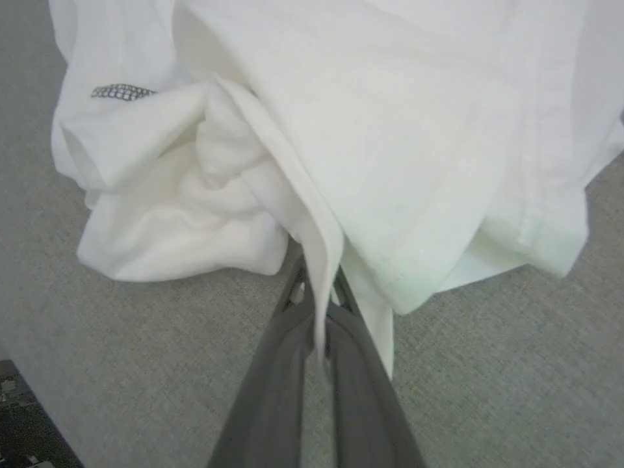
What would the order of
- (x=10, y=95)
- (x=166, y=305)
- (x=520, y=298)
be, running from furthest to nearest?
1. (x=10, y=95)
2. (x=166, y=305)
3. (x=520, y=298)

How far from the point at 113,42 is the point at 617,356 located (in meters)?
0.262

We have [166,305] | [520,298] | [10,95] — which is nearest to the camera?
[520,298]

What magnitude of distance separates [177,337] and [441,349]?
0.354 ft

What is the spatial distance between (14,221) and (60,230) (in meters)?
0.034

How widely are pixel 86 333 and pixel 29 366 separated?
37 mm

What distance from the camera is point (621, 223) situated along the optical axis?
5.08 inches

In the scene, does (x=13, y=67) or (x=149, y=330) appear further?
(x=13, y=67)

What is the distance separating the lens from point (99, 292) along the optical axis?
15.0 centimetres

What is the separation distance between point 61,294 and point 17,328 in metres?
0.032

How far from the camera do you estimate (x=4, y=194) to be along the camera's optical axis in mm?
171

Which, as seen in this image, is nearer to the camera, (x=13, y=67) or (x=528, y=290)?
(x=528, y=290)

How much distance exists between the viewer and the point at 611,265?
0.125 m

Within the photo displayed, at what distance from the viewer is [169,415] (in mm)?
135

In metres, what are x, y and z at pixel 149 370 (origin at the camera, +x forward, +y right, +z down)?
(0.141, -0.072, 0.061)

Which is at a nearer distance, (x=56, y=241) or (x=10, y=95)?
(x=56, y=241)

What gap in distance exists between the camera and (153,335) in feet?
0.466

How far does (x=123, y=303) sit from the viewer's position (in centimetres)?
14.6

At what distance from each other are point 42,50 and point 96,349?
0.593 feet

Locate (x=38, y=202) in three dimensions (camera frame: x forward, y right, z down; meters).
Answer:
(0.166, -0.148, -0.017)

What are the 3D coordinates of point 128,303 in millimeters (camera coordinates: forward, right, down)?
(146, -85, 32)

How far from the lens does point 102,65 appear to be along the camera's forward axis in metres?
0.155

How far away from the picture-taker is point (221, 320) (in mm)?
133
